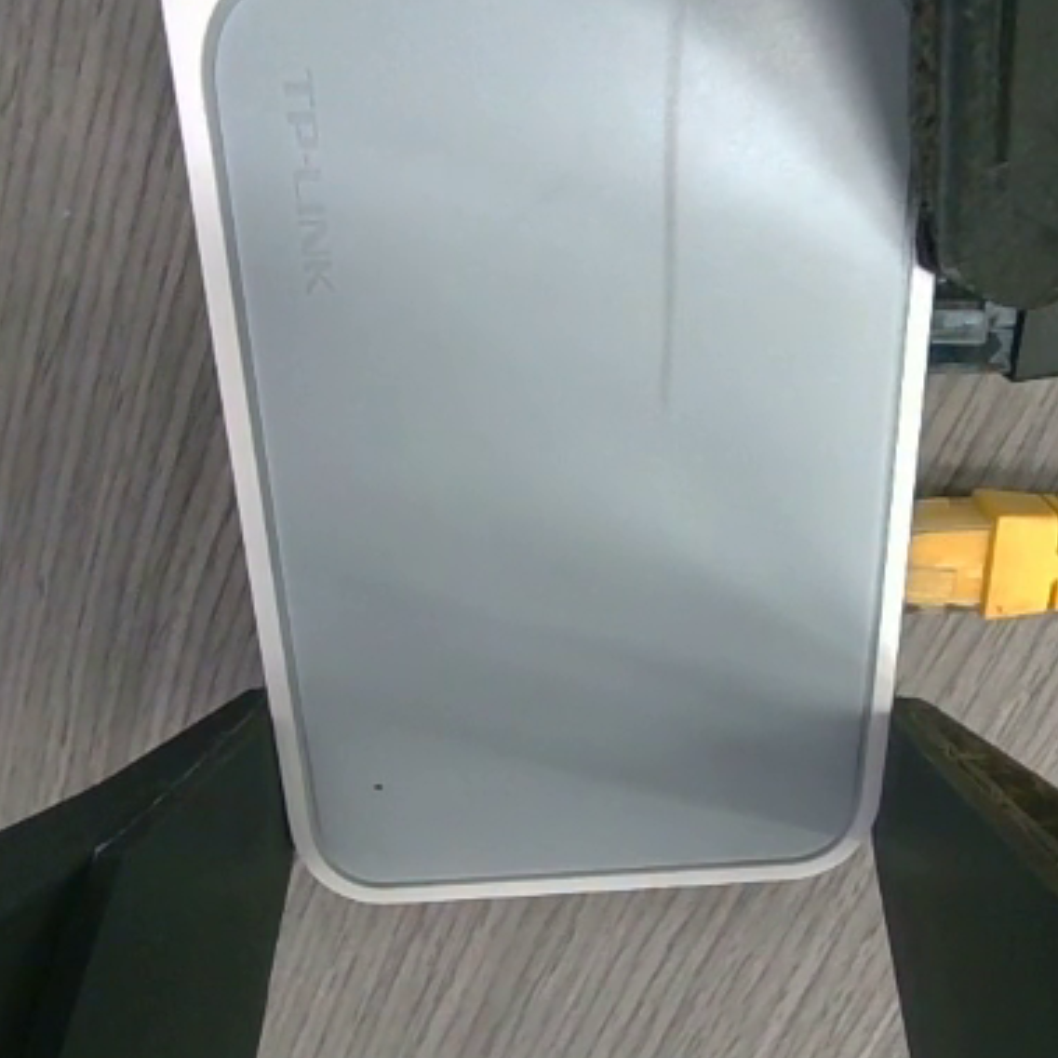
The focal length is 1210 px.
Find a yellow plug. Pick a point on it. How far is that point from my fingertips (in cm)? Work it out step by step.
Where the fingertips would meet: pixel (574, 714), depth ≈ 14.9 cm
Yellow plug: pixel (1014, 551), depth ≈ 13.7 cm
Forward = object depth − fingertip depth = 13.7 − 14.9 = -1.2 cm
Right of the fingertips ≈ 5.0 cm
Down from the fingertips ≈ -2.0 cm
Straight-line distance = √(forward² + right² + down²) = √((-1.2)² + 5.0² + (-2.0)²) = 5.5 cm
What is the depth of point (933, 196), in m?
0.106
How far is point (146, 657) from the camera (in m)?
0.152
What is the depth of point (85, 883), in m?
0.087
